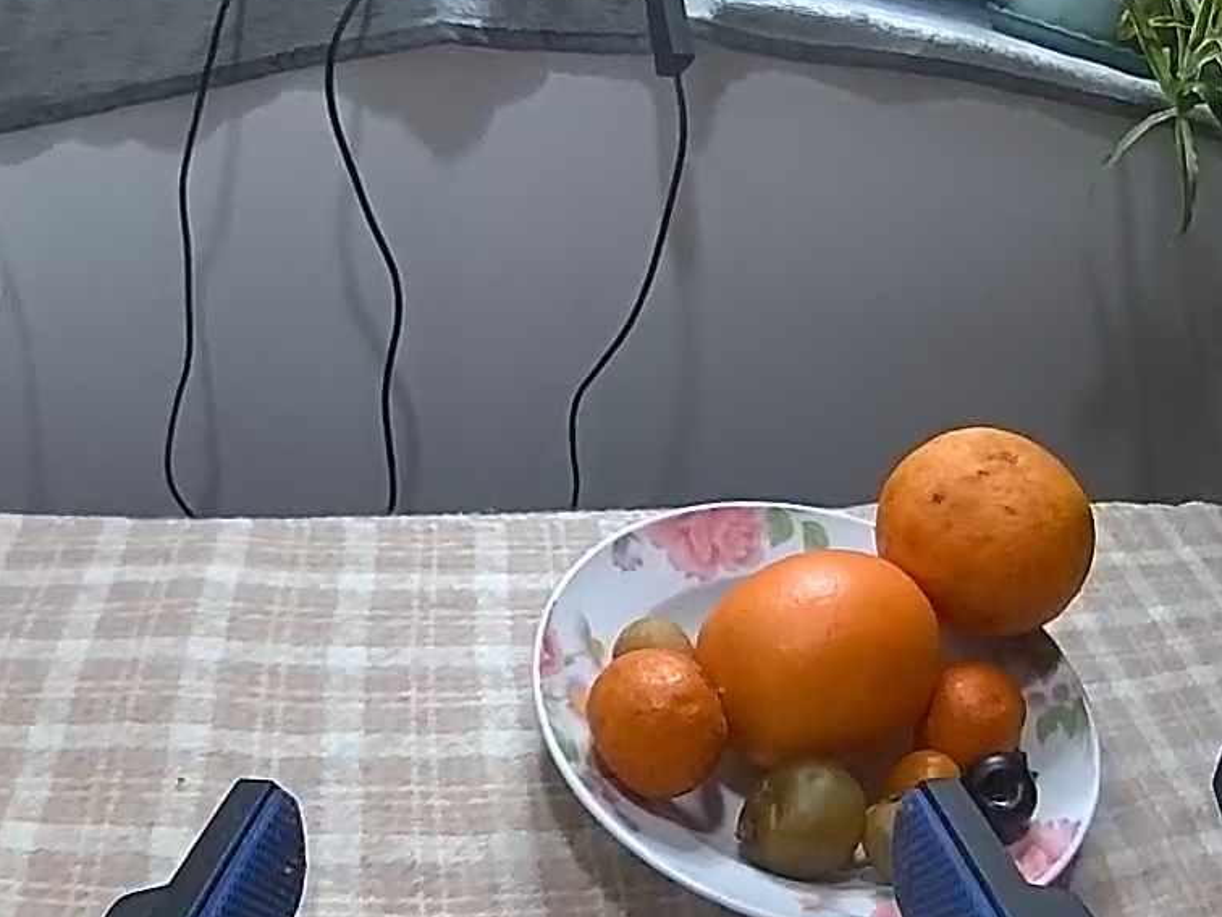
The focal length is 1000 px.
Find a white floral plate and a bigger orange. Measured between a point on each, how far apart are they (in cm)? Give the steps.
White floral plate: pixel (666, 563), depth: about 33.7 cm
Bigger orange: pixel (820, 652), depth: about 25.9 cm
Offset in the image plane: about 4.2 cm
Depth offset = 33.7 - 25.9 = 7.8 cm
Straight-line distance = sqrt(offset in the image plane^2 + depth offset^2) = sqrt(4.2^2 + 7.8^2) = 8.9 cm
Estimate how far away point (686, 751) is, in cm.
24.6
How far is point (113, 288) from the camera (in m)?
0.48
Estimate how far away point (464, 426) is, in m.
0.57
